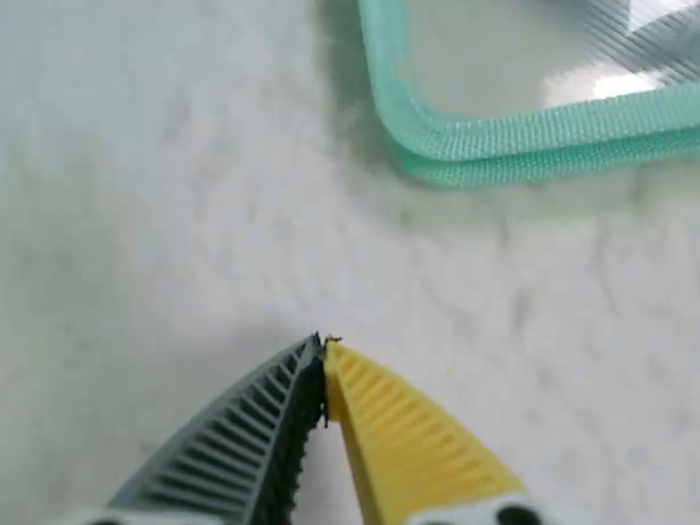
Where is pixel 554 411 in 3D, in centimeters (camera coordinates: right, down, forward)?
(5.8, 4.2, 14.4)

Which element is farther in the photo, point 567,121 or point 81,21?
point 81,21

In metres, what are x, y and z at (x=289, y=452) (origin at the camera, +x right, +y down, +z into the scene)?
(-0.012, 0.038, 0.103)

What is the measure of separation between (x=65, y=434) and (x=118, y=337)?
3.3 cm

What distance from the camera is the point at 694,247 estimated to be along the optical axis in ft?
0.483

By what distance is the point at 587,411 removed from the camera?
0.469 feet

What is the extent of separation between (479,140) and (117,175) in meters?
0.119

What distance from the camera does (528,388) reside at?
0.146m

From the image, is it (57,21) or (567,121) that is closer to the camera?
(567,121)

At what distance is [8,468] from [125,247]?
2.97 inches

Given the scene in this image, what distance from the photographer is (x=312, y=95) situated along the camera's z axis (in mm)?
170

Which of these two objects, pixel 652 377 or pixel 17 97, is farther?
pixel 17 97

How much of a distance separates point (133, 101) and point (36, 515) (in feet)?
0.444

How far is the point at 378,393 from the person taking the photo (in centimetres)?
11.3

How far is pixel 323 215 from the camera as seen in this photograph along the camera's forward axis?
163 millimetres

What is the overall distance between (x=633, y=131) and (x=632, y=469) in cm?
9.5

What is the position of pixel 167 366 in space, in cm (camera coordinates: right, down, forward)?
(-5.6, 3.2, 16.0)

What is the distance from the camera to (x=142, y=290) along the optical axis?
0.166 m

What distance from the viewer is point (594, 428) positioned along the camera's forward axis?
0.466 feet

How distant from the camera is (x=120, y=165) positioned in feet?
0.577

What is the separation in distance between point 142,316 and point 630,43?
0.174 meters
